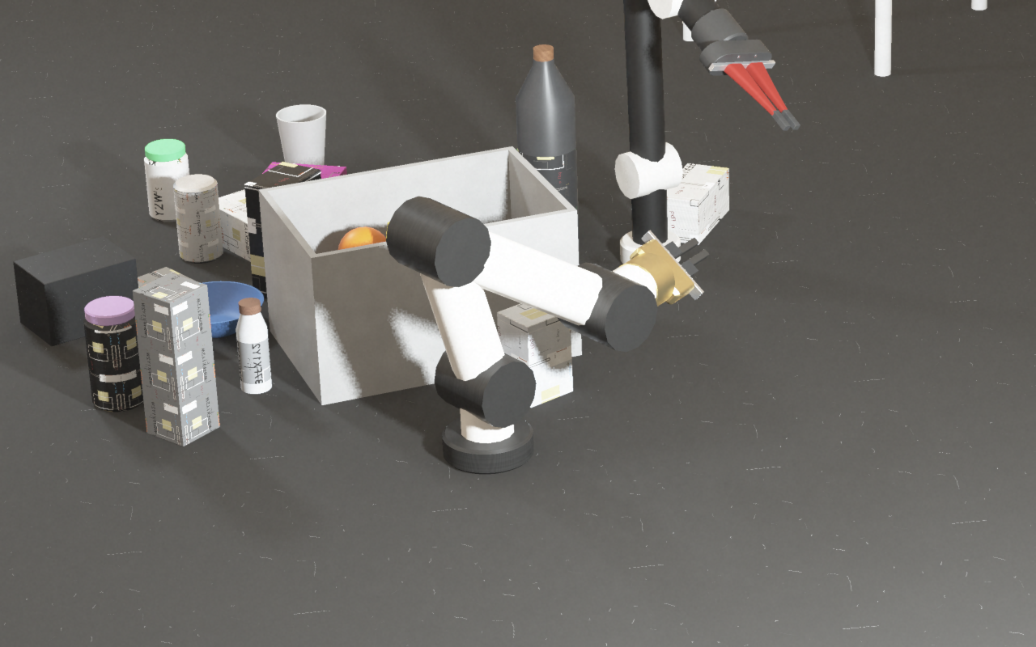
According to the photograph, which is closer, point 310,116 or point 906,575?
point 906,575

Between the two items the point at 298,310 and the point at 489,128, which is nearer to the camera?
the point at 298,310

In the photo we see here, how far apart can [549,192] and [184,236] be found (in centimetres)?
64.8

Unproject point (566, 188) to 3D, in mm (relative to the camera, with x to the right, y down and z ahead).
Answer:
(72, -202, 4560)

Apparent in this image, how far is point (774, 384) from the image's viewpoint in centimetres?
416.3

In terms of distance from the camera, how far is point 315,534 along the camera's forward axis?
3.831m

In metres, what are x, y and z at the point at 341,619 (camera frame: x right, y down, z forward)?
(-0.210, 0.353, 3.640)

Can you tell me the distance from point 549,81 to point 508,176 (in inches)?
7.23

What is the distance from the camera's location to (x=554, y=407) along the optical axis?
4126 millimetres

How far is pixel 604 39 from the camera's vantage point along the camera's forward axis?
5.436 m

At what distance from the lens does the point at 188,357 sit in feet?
13.207

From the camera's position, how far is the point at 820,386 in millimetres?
4153

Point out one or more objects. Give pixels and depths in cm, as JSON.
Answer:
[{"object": "box", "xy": [70, 286], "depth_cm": 434.4}]

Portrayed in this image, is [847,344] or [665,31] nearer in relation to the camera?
[847,344]

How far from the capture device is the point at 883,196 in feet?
15.549

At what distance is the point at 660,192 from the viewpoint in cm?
448.6

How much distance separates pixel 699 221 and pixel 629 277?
643mm

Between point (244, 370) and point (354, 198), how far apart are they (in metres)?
0.316
